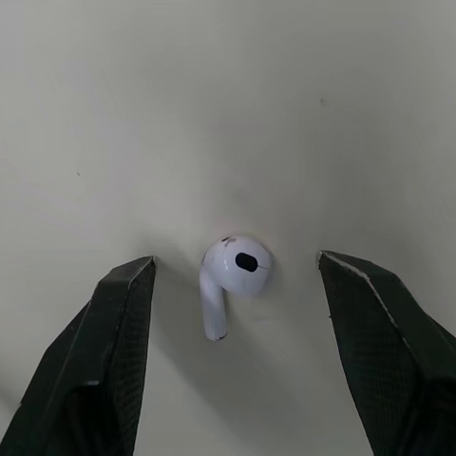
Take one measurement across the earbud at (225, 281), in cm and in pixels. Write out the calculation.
Actual size ≈ 2.5 cm
Opposite edges: (202, 311), (257, 241)
Apparent size = √((257 − 202)² + (311 − 241)²) = 89 px
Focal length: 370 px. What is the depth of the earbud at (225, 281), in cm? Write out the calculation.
Distance = focal length × actual size / apparent size = 370 × 2.5 / 89 = 10.4 cm
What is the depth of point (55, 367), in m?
0.06
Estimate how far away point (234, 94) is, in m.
0.09
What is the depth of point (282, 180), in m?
0.10
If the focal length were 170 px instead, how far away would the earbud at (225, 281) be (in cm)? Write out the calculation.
Distance = focal length × actual size / apparent size = 170 × 2.5 / 89 = 4.8 cm
